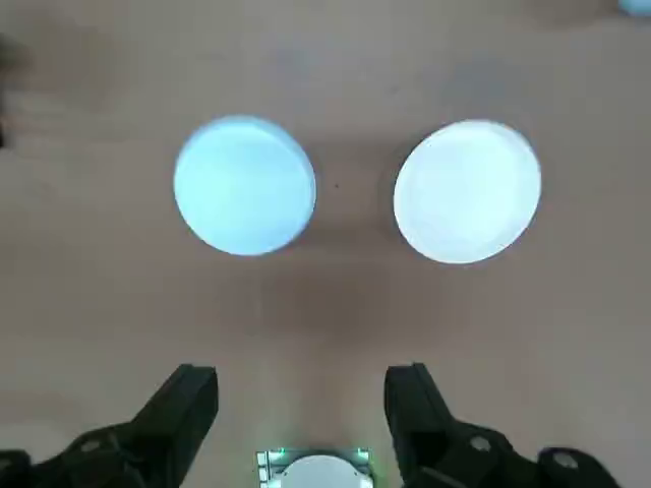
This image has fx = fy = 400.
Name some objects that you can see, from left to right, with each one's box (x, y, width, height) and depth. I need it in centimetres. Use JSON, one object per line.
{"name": "white ball", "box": [174, 116, 142, 139], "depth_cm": 45.2}
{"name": "white ball", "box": [394, 120, 147, 143], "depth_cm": 49.2}

